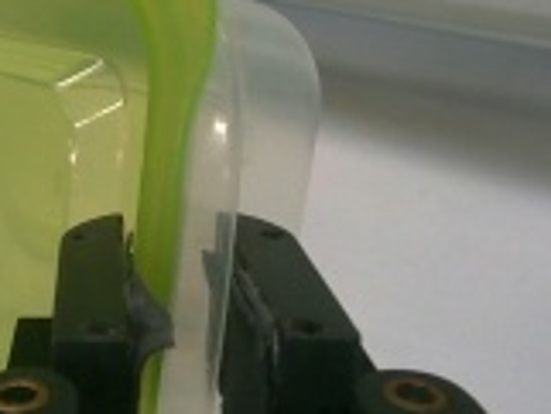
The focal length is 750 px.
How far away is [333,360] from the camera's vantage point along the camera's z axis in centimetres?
7.0

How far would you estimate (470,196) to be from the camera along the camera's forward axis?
0.224 m

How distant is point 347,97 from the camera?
25.6cm

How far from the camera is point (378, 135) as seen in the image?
0.803 ft

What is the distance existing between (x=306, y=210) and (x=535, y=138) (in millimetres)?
65

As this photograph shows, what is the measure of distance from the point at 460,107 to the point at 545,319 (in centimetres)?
7.2

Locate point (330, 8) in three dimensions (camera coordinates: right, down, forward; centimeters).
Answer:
(1.8, -7.0, 27.6)

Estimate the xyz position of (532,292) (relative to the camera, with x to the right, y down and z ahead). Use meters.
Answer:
(0.062, 0.022, 0.205)

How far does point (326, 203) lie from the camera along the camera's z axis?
0.775 ft

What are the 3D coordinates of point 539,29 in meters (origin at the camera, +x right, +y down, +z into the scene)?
(0.073, -0.051, 0.236)

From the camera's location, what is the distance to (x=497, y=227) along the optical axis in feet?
0.711

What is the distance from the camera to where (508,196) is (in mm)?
221

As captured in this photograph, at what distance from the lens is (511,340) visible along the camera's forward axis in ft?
0.654

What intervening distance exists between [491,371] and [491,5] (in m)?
0.110

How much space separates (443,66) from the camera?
0.252 metres
